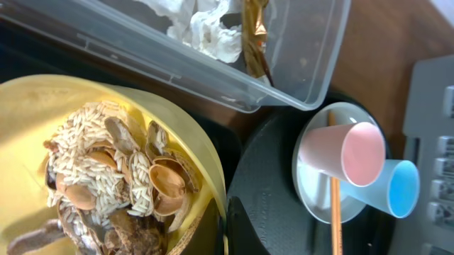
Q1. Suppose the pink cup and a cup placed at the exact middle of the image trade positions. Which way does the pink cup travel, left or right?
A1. Left

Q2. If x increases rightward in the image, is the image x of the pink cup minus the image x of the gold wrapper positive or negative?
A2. Positive

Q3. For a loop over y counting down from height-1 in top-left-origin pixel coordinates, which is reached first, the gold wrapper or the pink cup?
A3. The pink cup

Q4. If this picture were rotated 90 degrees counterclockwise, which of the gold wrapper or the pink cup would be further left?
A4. The gold wrapper

